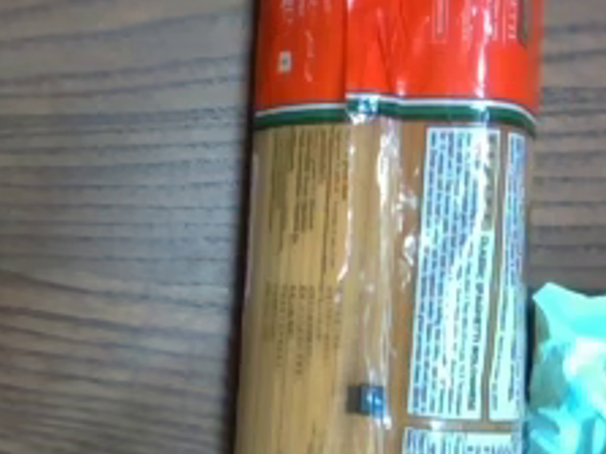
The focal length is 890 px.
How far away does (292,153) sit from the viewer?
247mm

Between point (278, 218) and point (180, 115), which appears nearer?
point (278, 218)

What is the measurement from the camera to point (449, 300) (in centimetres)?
23.8

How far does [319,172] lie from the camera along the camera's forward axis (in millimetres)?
243

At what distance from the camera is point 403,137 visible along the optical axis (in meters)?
0.240

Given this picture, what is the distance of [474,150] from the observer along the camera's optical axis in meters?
0.240

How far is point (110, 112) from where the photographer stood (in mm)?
268

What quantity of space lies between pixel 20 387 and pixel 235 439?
68 millimetres

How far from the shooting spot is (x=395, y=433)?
0.774 feet

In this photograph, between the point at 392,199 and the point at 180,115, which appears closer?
the point at 392,199

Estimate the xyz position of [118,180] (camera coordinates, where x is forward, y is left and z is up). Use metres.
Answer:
(0.267, 0.057, 0.014)

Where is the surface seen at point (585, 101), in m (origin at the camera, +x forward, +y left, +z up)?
(0.302, -0.085, 0.038)

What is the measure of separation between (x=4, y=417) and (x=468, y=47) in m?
0.167

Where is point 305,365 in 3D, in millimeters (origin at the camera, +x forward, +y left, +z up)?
(240, 0, -37)

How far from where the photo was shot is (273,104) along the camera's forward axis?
25.3 centimetres

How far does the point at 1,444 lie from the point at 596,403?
0.172 m

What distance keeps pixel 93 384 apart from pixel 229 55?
109 mm

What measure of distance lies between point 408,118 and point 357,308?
5.1cm

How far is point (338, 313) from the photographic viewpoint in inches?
9.42

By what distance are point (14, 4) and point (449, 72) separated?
0.423 feet
